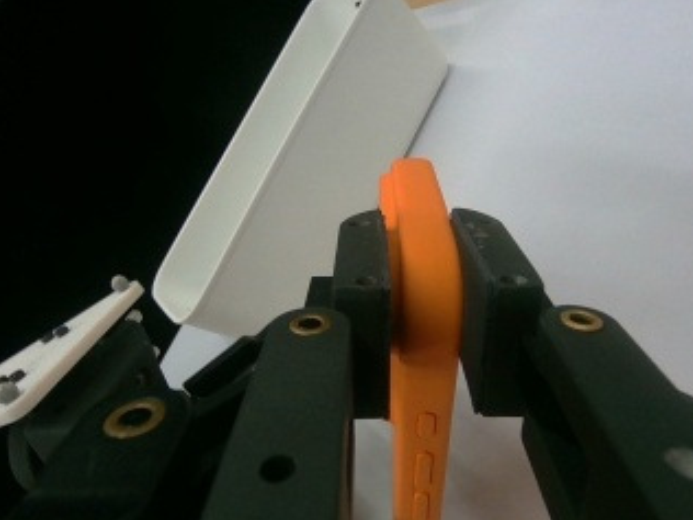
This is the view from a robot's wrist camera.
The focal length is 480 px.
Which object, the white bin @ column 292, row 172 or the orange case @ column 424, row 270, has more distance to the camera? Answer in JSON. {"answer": "white bin"}
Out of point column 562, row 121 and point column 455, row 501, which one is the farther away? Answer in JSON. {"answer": "point column 562, row 121"}
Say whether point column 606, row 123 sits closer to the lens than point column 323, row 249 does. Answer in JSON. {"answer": true}
